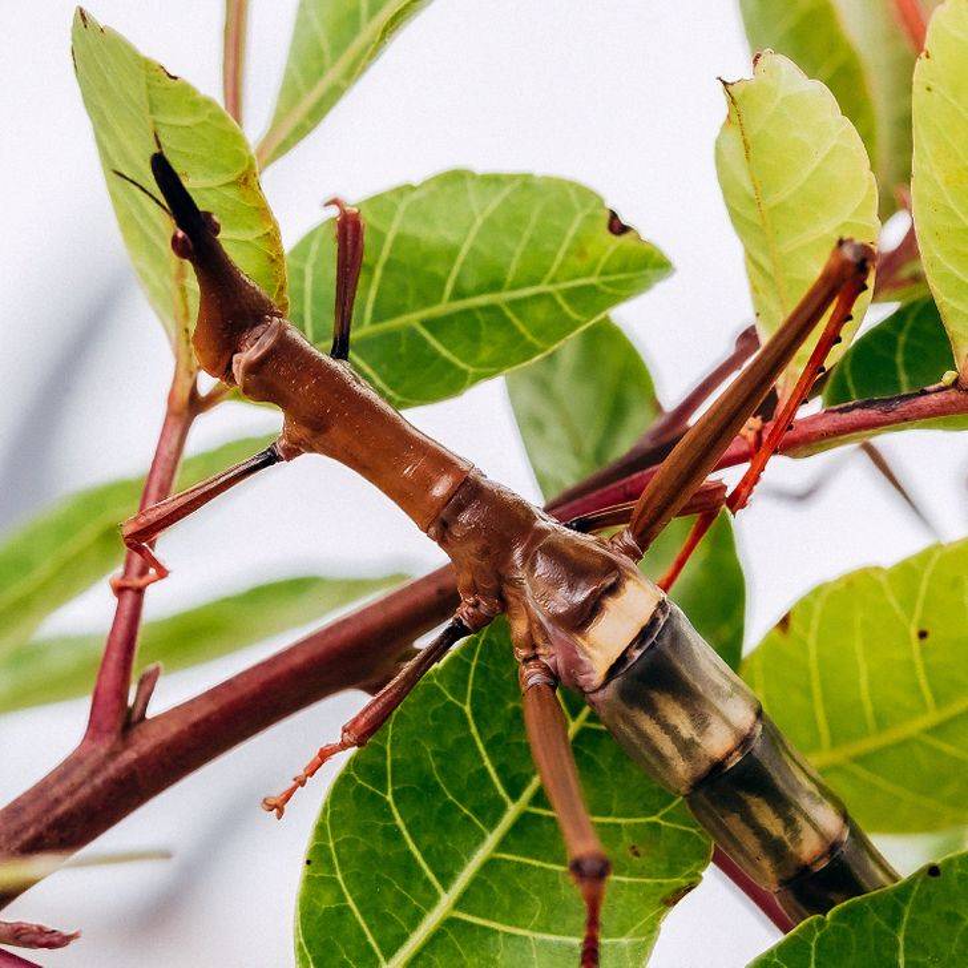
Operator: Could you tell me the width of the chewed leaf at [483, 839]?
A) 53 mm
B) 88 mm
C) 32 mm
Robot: C
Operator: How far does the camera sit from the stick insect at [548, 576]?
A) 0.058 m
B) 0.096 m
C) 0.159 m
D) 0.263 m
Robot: C
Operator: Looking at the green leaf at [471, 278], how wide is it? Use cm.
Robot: 2.0 cm.
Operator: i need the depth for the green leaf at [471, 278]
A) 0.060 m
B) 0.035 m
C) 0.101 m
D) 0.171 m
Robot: D
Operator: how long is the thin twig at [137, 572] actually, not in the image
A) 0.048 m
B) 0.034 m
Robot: B
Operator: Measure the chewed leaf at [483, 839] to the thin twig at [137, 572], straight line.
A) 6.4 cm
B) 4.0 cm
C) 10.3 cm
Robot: B
